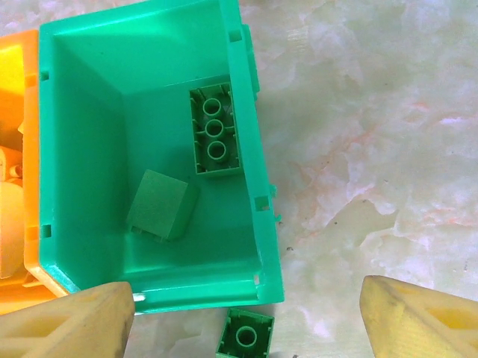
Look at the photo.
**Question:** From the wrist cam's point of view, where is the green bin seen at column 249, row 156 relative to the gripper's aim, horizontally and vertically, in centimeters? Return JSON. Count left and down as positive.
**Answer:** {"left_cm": -0.2, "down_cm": -2.3}

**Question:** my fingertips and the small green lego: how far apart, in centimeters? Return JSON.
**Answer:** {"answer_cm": 11.3}

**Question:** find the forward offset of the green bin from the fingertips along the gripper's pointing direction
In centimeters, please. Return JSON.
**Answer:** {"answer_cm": 6.4}

